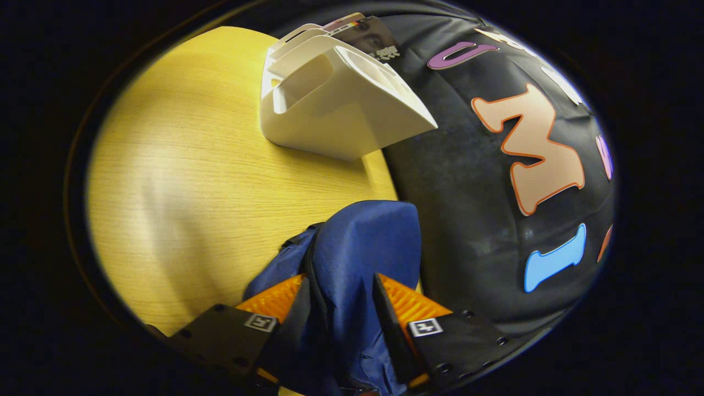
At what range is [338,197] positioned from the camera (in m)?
0.27

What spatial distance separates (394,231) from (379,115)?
0.15 m

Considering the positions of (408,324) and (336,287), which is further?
(336,287)

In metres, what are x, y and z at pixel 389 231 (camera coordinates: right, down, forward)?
(0.044, 0.037, 0.193)

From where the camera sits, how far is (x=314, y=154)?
0.25 metres

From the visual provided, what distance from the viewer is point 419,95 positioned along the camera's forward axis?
1.329ft

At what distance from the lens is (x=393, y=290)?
107 millimetres

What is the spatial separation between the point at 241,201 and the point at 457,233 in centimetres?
46.9

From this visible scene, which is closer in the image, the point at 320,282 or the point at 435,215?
the point at 320,282

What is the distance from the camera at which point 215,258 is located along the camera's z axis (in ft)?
0.33

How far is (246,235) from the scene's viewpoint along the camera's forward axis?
13.3cm

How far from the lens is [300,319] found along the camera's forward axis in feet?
0.25

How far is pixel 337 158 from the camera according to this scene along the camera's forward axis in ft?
0.96

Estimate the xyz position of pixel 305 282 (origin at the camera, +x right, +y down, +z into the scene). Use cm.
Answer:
(-3.2, 6.4, 11.1)

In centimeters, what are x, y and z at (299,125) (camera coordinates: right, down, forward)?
(-5.5, -9.4, 16.7)

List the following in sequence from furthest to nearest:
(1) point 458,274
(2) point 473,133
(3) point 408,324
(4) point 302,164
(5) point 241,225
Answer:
(1) point 458,274 → (2) point 473,133 → (4) point 302,164 → (5) point 241,225 → (3) point 408,324

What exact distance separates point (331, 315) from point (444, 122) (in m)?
0.51

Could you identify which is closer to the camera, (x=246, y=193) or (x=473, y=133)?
(x=246, y=193)

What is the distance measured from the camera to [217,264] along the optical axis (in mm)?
101

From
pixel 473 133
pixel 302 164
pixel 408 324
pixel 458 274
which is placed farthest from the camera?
pixel 458 274

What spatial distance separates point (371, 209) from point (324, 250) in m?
0.07

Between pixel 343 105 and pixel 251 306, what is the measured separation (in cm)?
19.5

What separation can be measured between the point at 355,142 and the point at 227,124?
176 mm
